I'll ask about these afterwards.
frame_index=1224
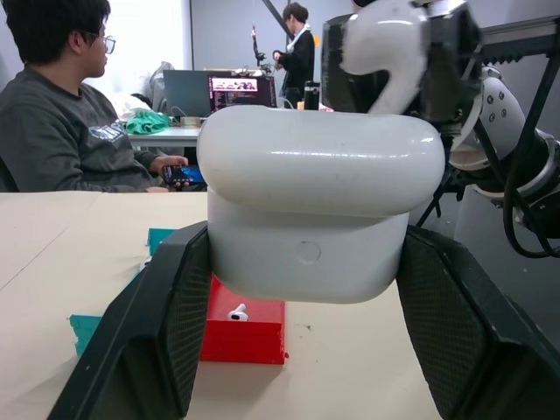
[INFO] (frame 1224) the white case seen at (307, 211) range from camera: 7.8 cm.
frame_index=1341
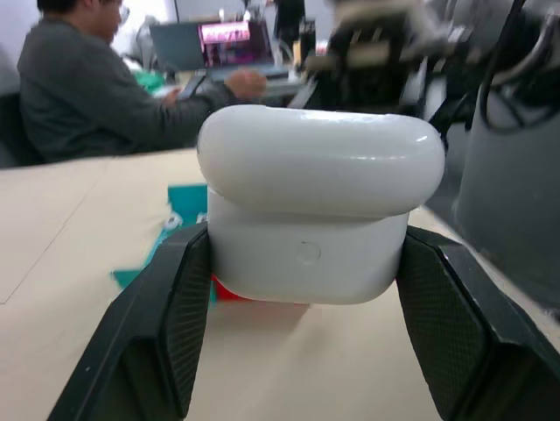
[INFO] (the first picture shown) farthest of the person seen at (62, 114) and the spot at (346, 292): The person seen at (62, 114).
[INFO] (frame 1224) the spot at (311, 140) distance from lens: 7.4 cm.
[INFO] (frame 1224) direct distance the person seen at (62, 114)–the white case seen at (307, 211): 96.3 cm.
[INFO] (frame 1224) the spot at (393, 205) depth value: 7.6 cm.
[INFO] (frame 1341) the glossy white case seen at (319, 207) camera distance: 7.6 cm.
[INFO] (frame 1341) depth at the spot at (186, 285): 7.3 cm.
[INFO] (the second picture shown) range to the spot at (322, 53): 18.4 cm.
